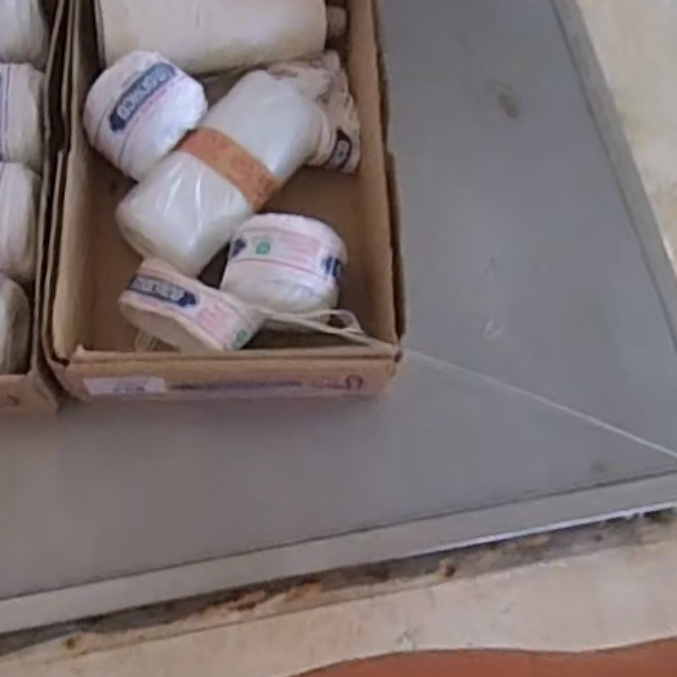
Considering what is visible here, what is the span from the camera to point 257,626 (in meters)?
0.55

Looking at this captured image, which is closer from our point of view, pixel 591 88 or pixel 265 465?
pixel 265 465

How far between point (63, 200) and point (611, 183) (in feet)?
1.21

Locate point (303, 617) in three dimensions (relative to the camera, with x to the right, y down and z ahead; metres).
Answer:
(-0.022, 0.167, 0.549)

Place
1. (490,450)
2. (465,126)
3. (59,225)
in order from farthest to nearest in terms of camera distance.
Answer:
(465,126) > (490,450) > (59,225)

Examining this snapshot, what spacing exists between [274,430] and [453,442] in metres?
0.11

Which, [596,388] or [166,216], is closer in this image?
[166,216]

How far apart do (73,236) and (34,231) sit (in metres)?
0.02

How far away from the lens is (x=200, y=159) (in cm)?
55.0

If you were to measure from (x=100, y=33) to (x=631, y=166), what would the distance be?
375 millimetres

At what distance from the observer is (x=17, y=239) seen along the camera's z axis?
1.700 feet

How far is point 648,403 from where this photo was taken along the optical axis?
23.30 inches

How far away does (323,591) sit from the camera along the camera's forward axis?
0.55 meters

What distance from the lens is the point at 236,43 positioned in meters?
0.59

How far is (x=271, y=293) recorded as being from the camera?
20.65 inches

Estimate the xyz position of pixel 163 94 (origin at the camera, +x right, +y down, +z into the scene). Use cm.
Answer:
(-10.9, -15.1, 54.9)

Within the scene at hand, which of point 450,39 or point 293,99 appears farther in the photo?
point 450,39

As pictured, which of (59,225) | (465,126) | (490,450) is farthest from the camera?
(465,126)

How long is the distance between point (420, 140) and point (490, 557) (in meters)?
0.28

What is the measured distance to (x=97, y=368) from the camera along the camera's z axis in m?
0.49

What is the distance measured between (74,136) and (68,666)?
319mm

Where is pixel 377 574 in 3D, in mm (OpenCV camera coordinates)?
(23, 143, 559)

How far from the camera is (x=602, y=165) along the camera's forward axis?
638mm
